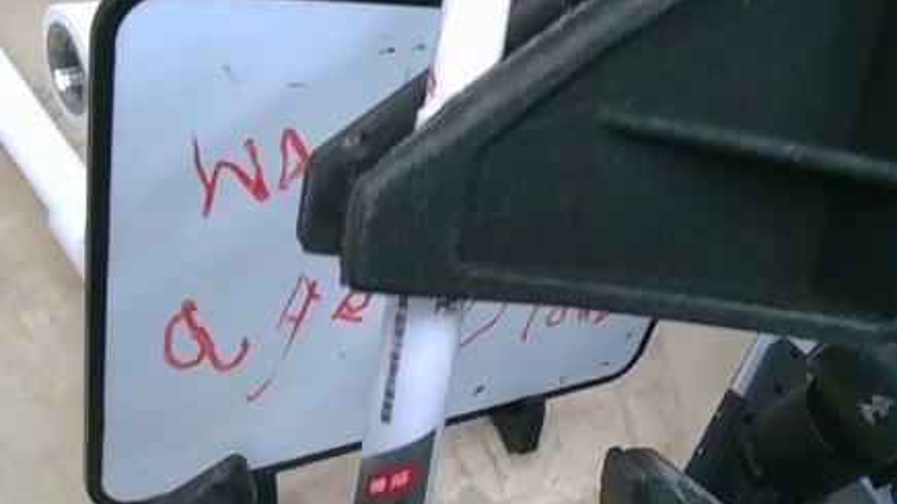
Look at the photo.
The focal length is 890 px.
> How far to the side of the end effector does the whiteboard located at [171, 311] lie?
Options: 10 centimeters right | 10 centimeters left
10 centimeters left
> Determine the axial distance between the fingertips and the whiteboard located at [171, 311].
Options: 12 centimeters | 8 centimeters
12 centimeters
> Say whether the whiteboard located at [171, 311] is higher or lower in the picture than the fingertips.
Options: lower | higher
higher
